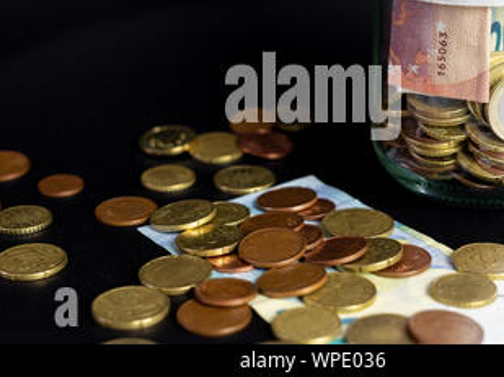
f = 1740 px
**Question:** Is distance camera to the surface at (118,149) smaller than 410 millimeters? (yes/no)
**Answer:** No.

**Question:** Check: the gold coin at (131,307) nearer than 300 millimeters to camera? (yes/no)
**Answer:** No.

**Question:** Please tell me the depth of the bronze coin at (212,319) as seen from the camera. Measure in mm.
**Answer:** About 513 millimeters.

